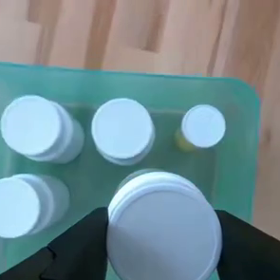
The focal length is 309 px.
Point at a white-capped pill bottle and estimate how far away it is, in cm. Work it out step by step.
Location: (163, 231)
Endpoints: (107, 234), (221, 234)
Size in the image = 221 - 107 = 114 px
Physical size ≈ 3.5 cm
Depth = focal length · physical size / size in the image = 309 · 3.5 / 114 = 9.5 cm
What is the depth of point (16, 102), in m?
0.180
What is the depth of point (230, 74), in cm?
25.4
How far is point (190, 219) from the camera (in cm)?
9.3
